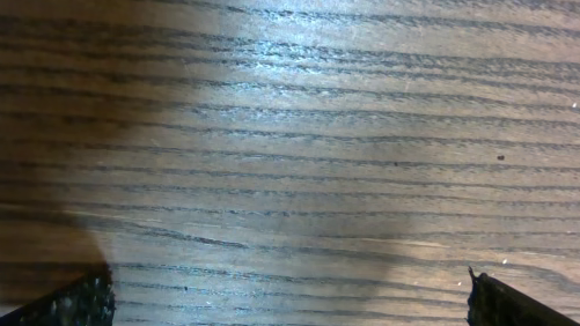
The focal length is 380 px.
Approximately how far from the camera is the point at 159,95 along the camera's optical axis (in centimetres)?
8.6

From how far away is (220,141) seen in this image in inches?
3.66

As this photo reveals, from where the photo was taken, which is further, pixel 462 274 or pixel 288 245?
pixel 462 274

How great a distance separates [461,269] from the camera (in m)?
0.132

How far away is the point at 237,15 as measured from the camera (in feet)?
0.277

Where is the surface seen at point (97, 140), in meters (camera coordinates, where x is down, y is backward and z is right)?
(-0.005, -0.085, -0.043)

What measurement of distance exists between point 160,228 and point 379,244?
0.065m

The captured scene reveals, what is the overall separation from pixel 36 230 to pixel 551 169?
0.509 ft

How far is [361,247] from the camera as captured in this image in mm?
116

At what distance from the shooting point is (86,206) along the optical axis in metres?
0.089

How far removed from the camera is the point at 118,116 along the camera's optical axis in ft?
0.278

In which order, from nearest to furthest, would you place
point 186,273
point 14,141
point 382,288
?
point 14,141 < point 186,273 < point 382,288

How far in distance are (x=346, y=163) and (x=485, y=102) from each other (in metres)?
0.047

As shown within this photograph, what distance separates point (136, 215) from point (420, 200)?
0.082 meters

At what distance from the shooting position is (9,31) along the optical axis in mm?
74

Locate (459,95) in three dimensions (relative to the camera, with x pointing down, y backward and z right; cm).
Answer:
(-2.0, -10.7, 4.9)

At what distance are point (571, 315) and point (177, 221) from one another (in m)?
0.170

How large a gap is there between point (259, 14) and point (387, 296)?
9.7cm

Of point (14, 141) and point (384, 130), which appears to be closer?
point (14, 141)

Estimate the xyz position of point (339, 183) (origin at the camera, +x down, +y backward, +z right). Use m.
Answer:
(0.006, -0.106, 0.014)

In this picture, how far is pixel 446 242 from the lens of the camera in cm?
12.5

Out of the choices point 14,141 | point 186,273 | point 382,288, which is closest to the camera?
point 14,141

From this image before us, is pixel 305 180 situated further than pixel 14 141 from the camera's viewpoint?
Yes
